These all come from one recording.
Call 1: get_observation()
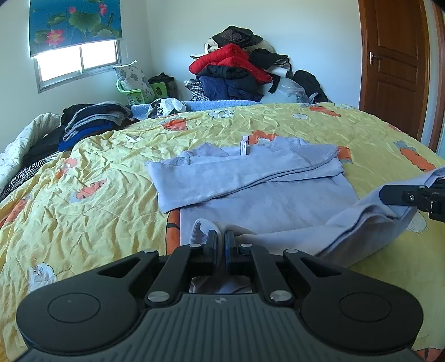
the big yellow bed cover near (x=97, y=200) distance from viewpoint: 35.4cm
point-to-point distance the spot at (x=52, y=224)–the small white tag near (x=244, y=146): 43.2cm
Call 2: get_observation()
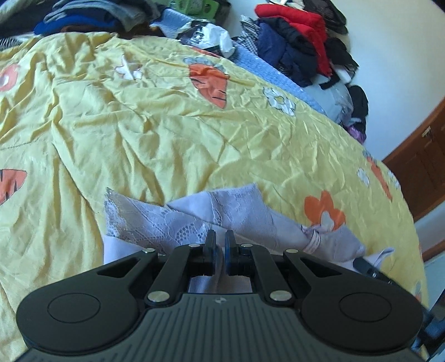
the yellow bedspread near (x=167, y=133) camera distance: 24.1cm
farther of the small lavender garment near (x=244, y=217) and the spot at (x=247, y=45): the spot at (x=247, y=45)
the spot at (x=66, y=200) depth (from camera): 14.9cm
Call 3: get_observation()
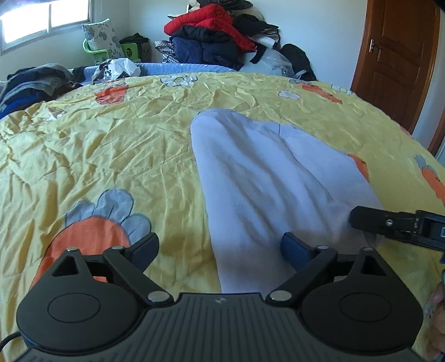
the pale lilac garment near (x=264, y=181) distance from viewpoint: 20.0cm
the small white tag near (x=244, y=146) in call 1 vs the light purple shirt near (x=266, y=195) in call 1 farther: the small white tag
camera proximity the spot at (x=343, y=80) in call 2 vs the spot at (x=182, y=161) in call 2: the spot at (x=182, y=161) in call 2
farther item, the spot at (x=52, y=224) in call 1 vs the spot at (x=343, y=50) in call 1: the spot at (x=343, y=50) in call 1
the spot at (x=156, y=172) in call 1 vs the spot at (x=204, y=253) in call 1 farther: the spot at (x=156, y=172) in call 1
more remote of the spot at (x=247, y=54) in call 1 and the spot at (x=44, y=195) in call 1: the spot at (x=247, y=54) in call 1
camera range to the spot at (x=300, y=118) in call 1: 66.8cm
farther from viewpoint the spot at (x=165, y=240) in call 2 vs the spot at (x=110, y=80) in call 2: the spot at (x=110, y=80) in call 2
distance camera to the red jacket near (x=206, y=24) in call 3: 110.9cm
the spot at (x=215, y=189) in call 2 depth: 22.8cm
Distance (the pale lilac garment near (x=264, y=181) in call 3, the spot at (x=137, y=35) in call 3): 264.7cm
